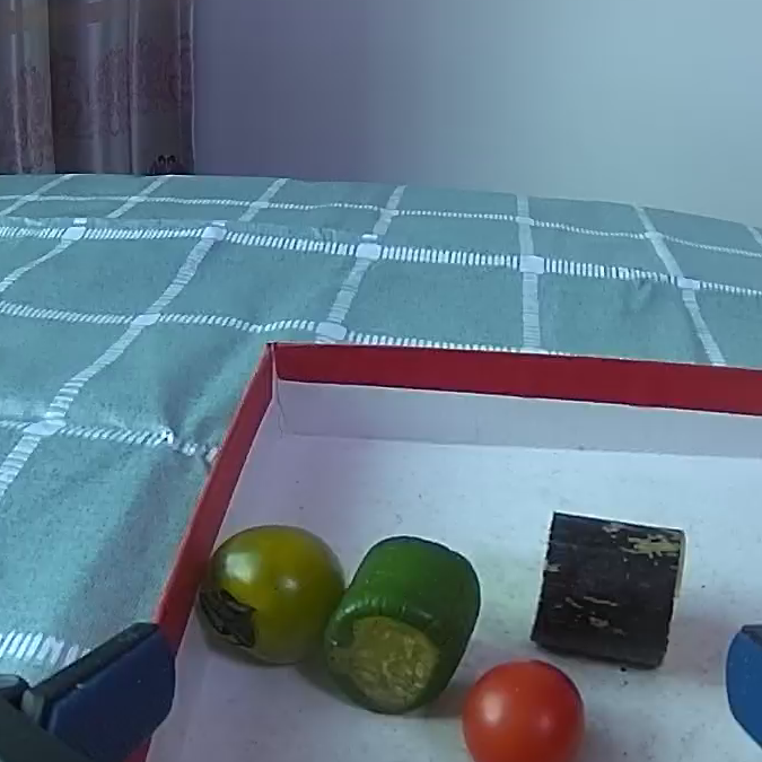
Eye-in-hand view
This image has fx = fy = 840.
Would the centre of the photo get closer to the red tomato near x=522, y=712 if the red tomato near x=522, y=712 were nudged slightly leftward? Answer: yes
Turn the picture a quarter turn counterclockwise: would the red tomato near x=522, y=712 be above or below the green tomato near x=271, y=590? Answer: above
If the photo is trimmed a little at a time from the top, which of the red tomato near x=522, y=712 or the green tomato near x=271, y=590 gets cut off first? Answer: the green tomato
